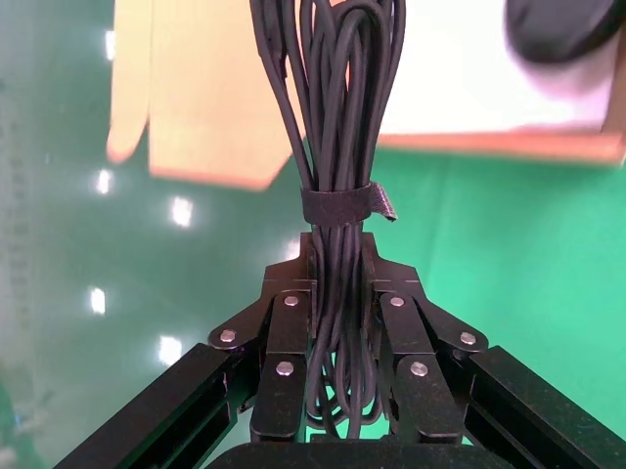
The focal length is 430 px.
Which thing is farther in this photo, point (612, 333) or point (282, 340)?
point (612, 333)

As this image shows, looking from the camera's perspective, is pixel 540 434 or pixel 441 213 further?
pixel 441 213

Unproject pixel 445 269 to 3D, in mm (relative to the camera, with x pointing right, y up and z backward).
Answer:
(88, -23, -283)

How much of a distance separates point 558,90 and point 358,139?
15.6 cm

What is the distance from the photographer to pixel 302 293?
4.98 inches

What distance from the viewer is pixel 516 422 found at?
90 millimetres

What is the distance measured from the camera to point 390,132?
0.285 metres

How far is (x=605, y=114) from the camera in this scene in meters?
0.216

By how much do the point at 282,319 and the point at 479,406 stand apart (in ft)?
0.175

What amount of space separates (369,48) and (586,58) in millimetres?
158

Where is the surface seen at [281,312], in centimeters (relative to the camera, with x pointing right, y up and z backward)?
(-0.9, -2.2, -11.8)

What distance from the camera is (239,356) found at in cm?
10.5

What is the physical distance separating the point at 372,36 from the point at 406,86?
16.2cm

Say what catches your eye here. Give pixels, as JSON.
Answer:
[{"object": "data cable", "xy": [340, 148]}]

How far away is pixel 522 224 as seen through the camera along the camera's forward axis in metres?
0.252

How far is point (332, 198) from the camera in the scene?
5.30 inches

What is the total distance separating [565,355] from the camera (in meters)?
0.248

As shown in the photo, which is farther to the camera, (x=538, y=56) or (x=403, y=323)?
(x=538, y=56)
